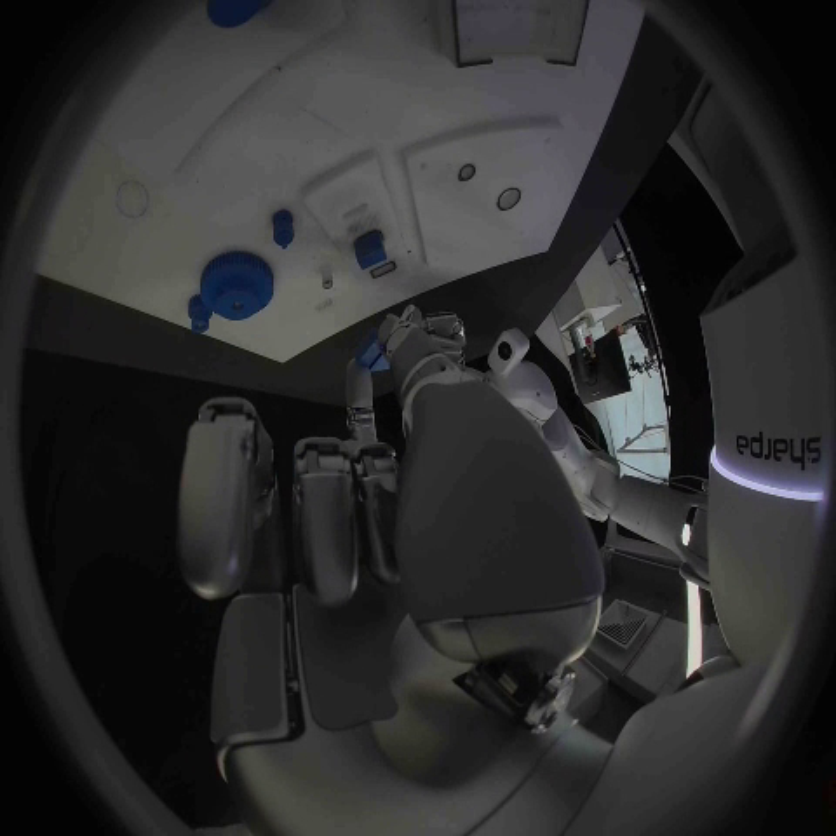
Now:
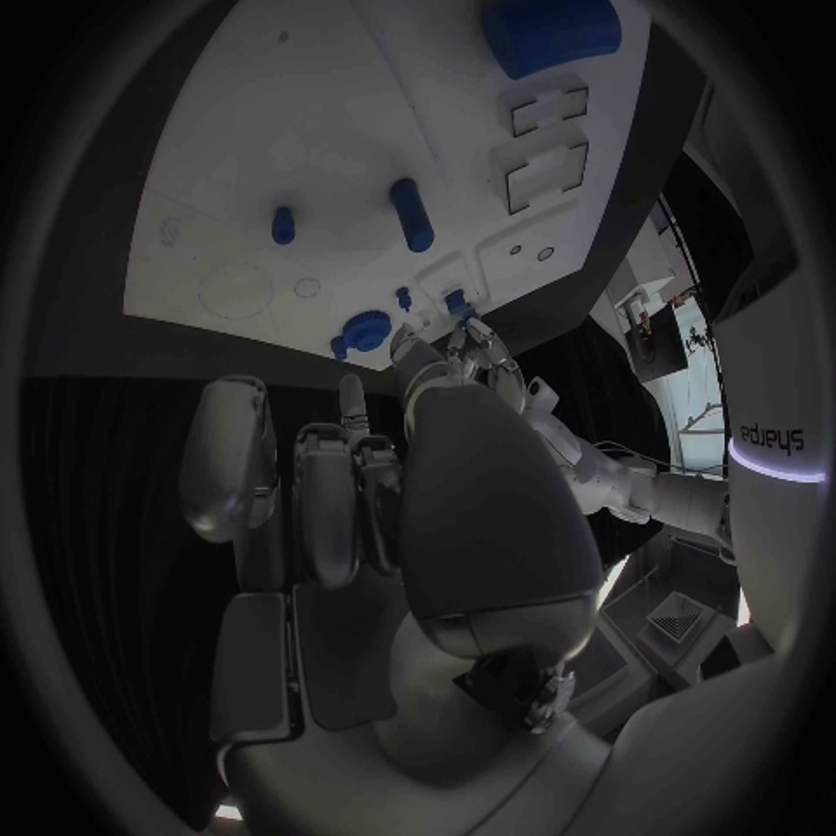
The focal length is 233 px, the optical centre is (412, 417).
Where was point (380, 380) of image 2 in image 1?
[286, 375]
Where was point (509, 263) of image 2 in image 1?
[455, 200]
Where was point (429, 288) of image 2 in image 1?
[324, 215]
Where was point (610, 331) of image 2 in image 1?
[555, 352]
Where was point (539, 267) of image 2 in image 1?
[498, 221]
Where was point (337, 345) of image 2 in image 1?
[194, 308]
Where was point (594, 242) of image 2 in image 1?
[569, 212]
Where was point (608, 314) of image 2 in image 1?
[554, 335]
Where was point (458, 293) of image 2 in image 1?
[375, 237]
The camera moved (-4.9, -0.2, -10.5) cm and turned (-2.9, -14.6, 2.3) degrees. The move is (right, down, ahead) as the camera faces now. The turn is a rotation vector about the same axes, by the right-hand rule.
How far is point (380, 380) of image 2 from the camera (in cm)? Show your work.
Match in image 1: (286, 375)
Lens distortion: too large to triangulate
Estimated depth ≈ 50.2 cm
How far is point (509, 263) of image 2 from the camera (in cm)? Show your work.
Match in image 1: (455, 200)
Lens distortion: too large to triangulate
Estimated depth ≈ 23.7 cm
